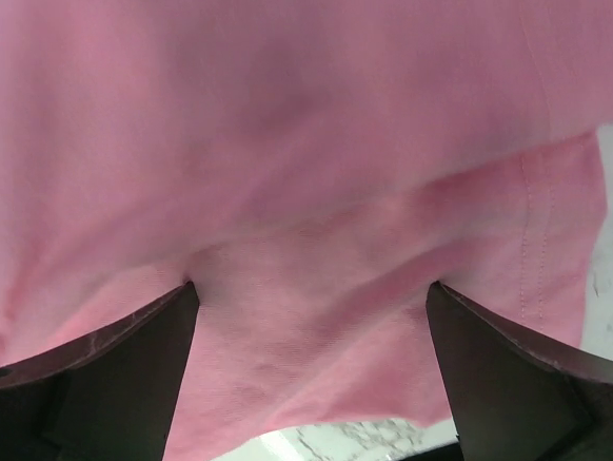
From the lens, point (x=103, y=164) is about 12.6 cm away.
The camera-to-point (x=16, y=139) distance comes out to 12.2 cm.
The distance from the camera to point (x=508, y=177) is 12.5 cm.
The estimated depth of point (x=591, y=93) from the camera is 11.3 cm.
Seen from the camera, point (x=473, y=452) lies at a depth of 10.6 cm.
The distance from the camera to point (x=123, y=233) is 13.3 cm.
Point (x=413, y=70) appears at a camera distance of 11.2 cm.
